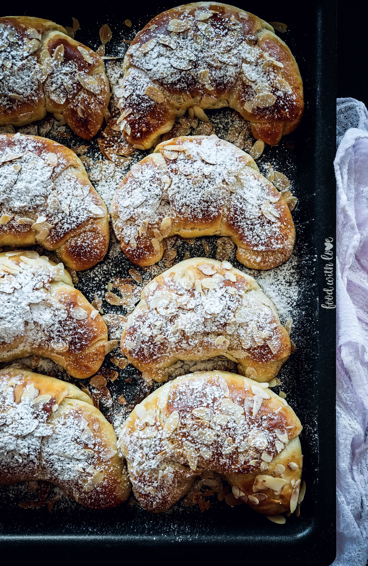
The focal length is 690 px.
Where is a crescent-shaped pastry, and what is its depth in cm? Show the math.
Pixel: (202, 204)
Opposite edges: (116, 192), (290, 215)
Apparent size = √((290 - 116)² + (215 - 192)²) = 176 px
True size ≈ 12.5 cm
Distance from the camera = focal length × true size / apparent size = 690 × 12.5 / 176 = 49.0 cm
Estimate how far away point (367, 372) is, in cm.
51.3
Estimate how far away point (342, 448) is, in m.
0.505
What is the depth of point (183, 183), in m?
0.487
